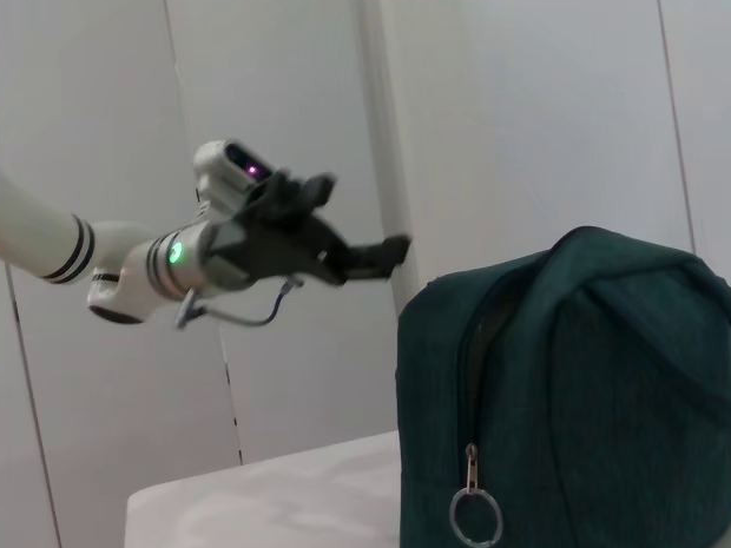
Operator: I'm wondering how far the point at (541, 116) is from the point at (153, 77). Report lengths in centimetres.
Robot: I'd say 70.4 cm.
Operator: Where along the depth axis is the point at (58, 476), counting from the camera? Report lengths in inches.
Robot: The depth is 45.4 in.
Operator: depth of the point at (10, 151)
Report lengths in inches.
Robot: Approximately 46.5 in.
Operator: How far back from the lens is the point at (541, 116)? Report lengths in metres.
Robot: Roughly 0.848 m from the viewpoint.
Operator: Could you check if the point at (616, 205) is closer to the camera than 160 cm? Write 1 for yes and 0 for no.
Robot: 1
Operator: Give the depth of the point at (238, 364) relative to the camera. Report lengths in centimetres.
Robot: 121.6 cm, roughly.
